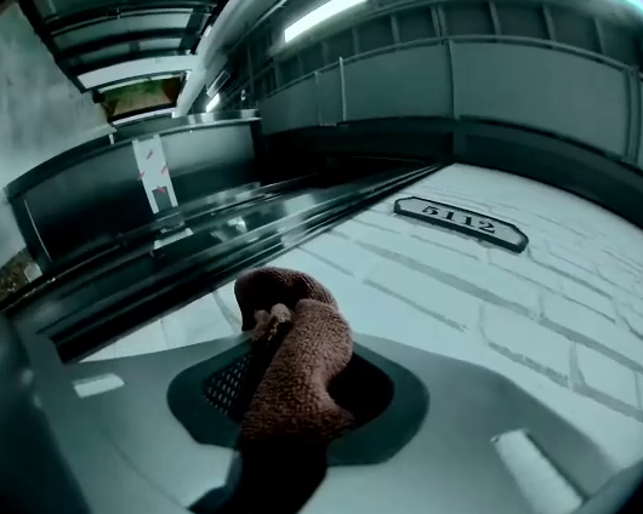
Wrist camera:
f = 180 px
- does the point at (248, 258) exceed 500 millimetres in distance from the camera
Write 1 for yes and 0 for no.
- 0
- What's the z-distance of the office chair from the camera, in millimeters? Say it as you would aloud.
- not found
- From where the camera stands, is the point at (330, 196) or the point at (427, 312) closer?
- the point at (427, 312)
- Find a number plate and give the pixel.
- (464, 224)
